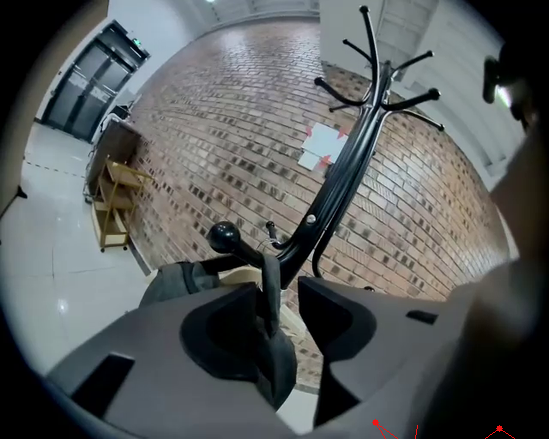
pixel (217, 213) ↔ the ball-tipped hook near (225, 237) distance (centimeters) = 69.0
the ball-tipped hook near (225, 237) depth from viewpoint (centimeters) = 8.1
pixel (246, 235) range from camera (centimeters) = 66.4
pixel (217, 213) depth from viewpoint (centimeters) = 70.0
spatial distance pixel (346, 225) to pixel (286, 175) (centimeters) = 39.0
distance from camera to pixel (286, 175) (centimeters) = 64.9
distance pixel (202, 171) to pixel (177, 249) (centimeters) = 55.3
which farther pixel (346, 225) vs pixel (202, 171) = pixel (202, 171)
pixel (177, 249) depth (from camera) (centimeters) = 73.6
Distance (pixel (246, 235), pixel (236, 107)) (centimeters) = 90.9
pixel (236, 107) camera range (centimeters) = 74.4
